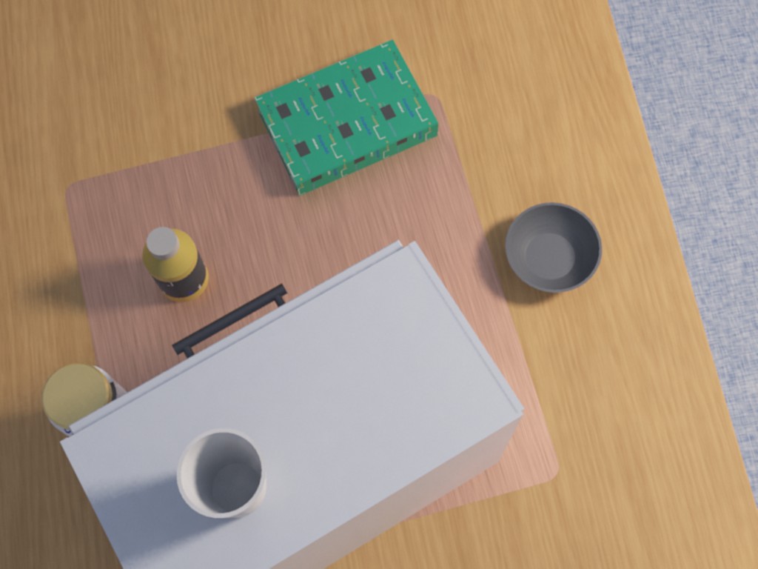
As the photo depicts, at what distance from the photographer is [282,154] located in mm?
1173

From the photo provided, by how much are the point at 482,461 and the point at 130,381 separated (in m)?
0.385

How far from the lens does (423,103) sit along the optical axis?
119.0 centimetres

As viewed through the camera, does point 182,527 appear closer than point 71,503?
Yes

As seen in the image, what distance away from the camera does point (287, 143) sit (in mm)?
1177

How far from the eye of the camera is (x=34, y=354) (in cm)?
113.8

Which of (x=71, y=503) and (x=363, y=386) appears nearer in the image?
(x=363, y=386)

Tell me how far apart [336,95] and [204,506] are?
0.556 m

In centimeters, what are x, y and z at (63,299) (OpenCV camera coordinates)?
(-34.2, 1.6, 115.8)

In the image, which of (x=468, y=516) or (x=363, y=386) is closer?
(x=363, y=386)

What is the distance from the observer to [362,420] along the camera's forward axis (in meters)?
0.871

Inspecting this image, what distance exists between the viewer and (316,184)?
1185 millimetres

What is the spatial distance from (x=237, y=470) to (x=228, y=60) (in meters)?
0.572

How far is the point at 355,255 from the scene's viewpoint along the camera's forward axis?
116.8cm

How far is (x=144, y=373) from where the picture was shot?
112.9 cm

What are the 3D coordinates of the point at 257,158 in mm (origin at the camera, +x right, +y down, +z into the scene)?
(-138, -142, 1207)

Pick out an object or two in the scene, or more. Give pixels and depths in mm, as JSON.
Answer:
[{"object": "bottle", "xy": [175, 264], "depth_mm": 1072}, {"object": "bowl", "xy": [554, 247], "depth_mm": 1162}]

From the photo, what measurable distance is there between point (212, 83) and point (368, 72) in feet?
0.605
